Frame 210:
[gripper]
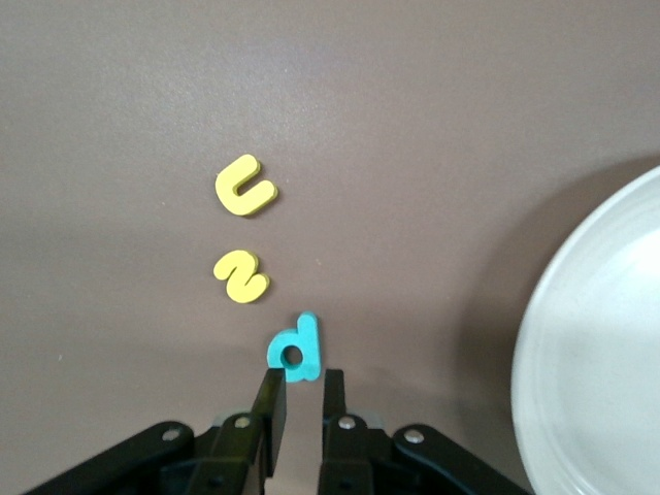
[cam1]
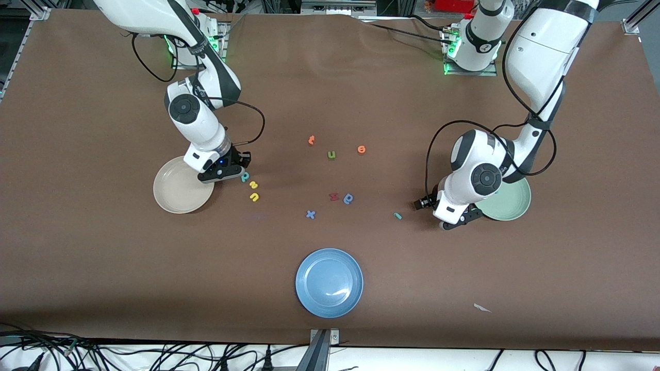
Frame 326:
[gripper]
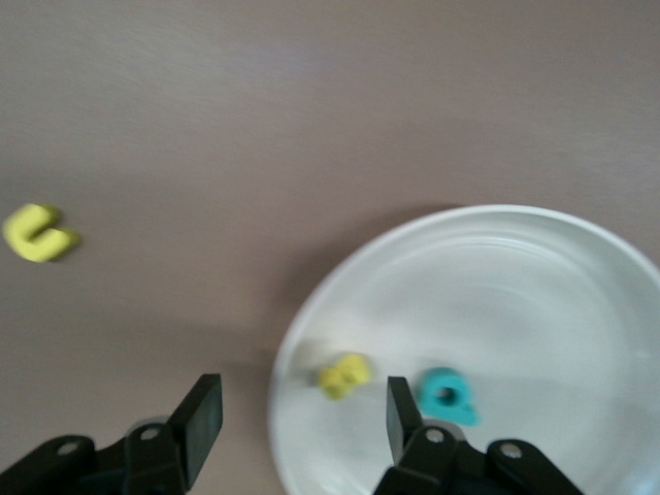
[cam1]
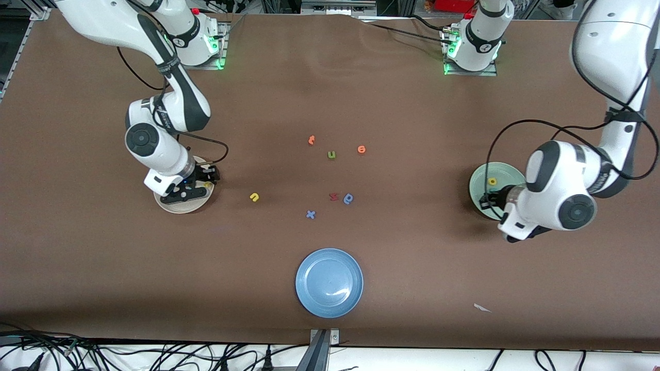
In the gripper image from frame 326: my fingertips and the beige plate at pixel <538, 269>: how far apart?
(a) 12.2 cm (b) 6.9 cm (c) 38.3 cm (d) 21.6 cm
(a)
